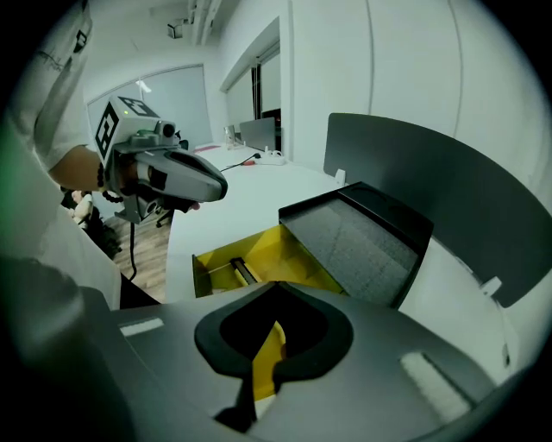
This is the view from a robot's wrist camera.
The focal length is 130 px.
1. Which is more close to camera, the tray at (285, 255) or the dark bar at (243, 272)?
Looks like the dark bar.
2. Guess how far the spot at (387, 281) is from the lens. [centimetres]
12.3 centimetres or so.
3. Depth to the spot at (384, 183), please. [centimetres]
The spot at (384, 183) sits about 31.6 centimetres away.
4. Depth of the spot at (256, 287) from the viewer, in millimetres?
I'd estimate 97 millimetres.
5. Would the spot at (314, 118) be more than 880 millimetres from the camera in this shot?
no
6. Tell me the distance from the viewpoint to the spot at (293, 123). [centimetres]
68.5 centimetres, roughly.
